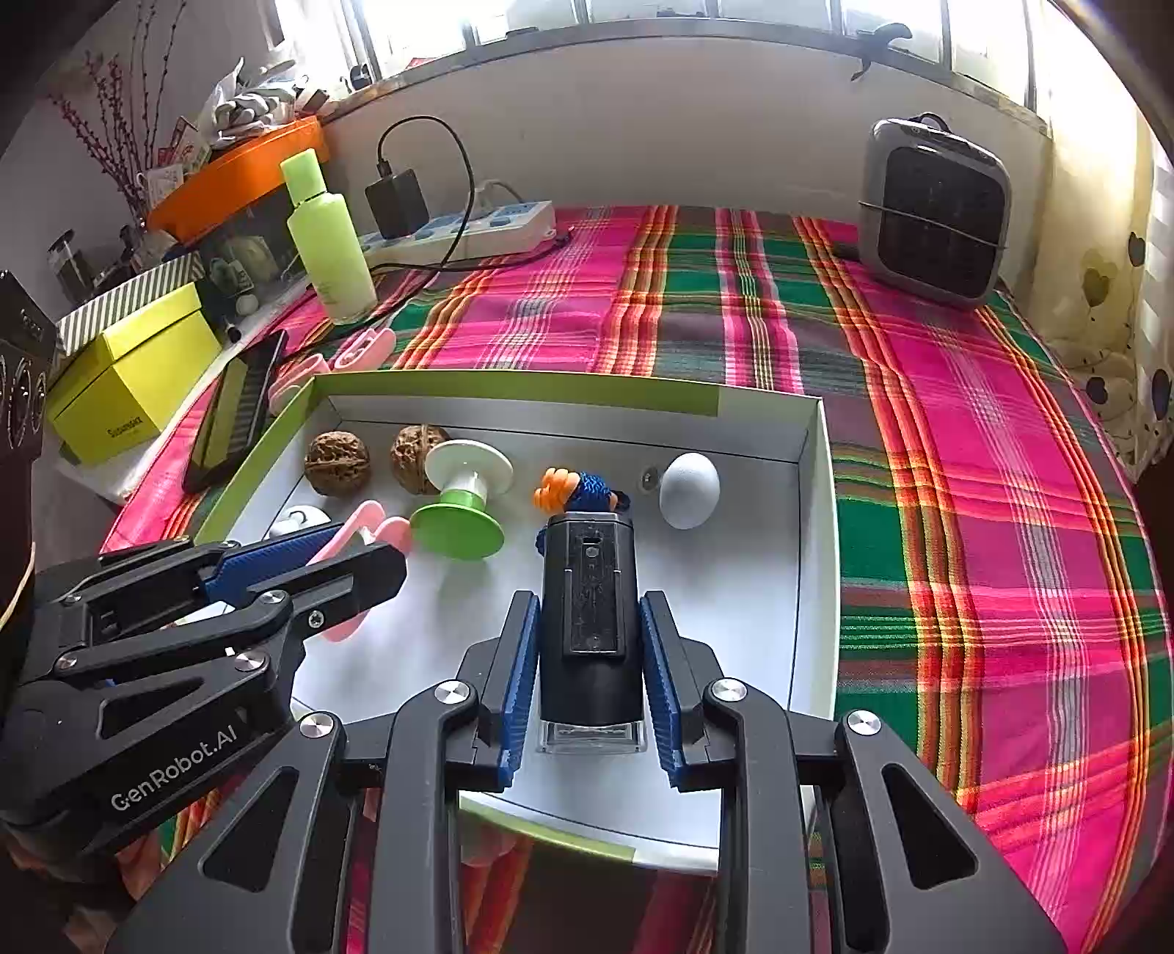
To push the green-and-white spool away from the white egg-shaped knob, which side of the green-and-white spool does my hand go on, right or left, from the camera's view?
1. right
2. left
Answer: 1. right
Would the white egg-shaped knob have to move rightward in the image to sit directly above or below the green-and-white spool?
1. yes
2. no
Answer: 2. no
